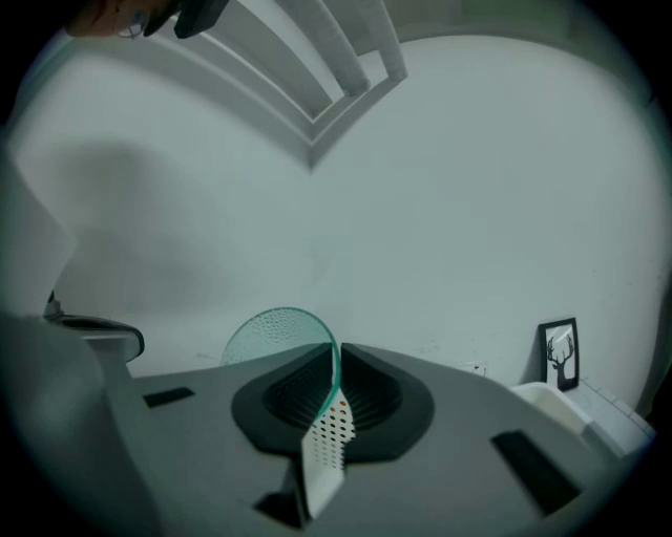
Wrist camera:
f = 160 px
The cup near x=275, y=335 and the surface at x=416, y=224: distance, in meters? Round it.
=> roughly 0.46 m
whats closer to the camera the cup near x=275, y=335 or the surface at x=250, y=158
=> the cup near x=275, y=335
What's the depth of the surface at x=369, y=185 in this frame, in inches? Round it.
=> roughly 20 in
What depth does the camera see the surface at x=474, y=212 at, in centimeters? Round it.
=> roughly 35 cm
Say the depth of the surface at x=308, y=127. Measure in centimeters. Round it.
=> roughly 64 cm
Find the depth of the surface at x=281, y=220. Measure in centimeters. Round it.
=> roughly 50 cm
